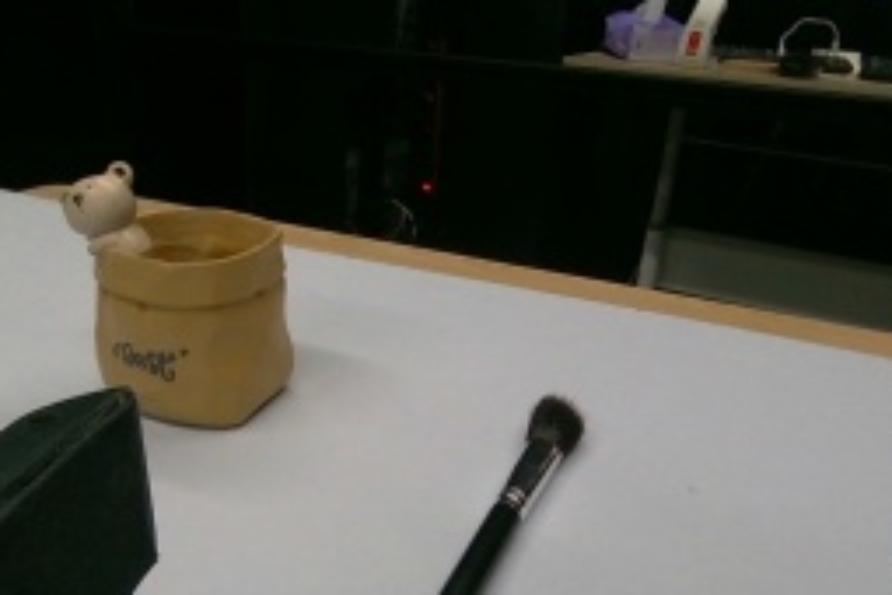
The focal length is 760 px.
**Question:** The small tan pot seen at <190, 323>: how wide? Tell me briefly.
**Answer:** It's about 7.5cm across.

